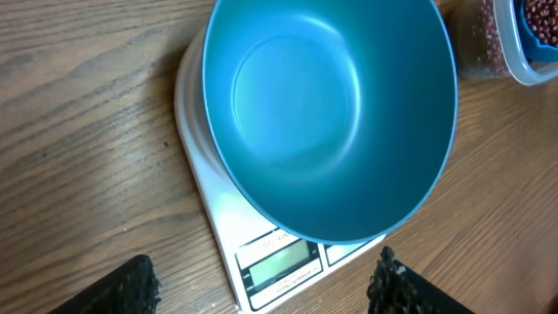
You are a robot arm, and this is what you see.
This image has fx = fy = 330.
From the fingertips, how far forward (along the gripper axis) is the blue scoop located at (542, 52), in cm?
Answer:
25.9 cm
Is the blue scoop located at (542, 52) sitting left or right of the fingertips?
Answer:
Right
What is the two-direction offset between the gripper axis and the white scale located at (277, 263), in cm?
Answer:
0.5 cm to the right; 11.3 cm down
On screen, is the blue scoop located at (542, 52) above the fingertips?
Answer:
Yes
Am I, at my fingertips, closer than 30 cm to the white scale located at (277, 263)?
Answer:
Yes
